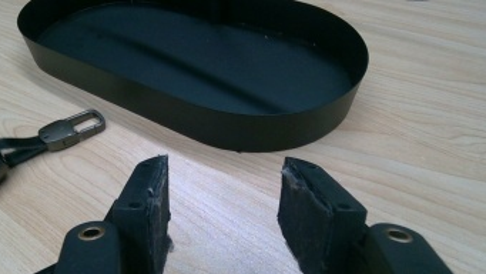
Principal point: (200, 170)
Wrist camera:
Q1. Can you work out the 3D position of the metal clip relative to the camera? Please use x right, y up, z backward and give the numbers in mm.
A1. (-90, 23, -197)

